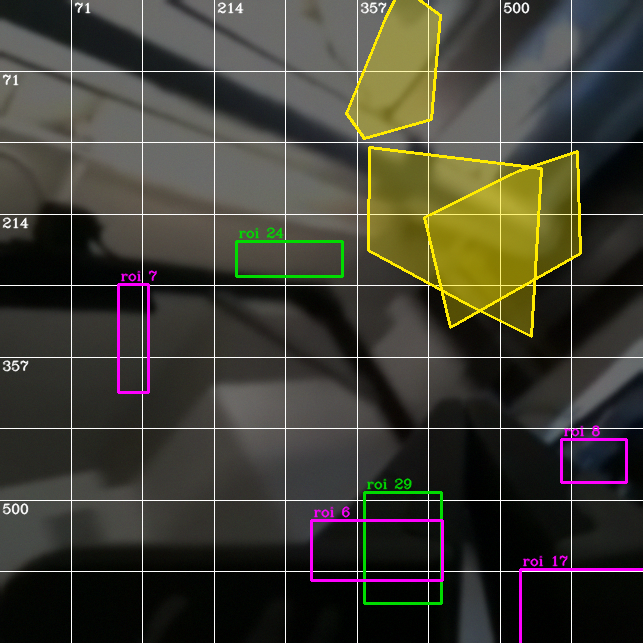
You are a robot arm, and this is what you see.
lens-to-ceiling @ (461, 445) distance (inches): 3
